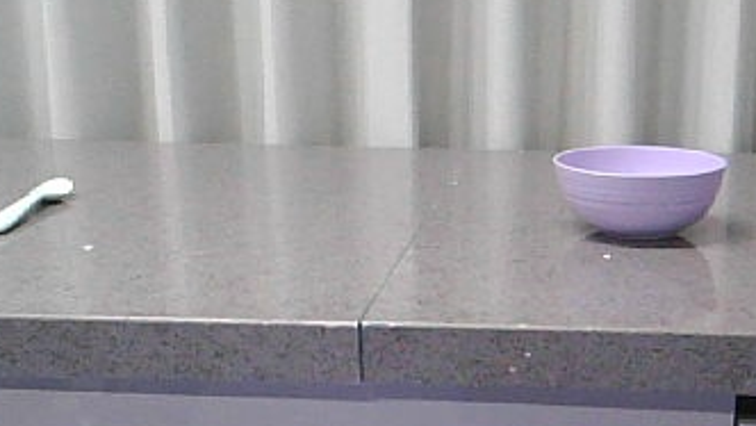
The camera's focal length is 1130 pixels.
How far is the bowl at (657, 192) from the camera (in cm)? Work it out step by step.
True size ≈ 11.4 cm
Opposite edges: (563, 192), (716, 192)
Apparent size = 716 - 563 = 153 px
Depth = focal length · true size / apparent size = 1130 · 11.4 / 153 = 84.2 cm
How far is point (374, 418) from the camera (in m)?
0.706
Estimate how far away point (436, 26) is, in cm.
128.2
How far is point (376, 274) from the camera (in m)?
0.778
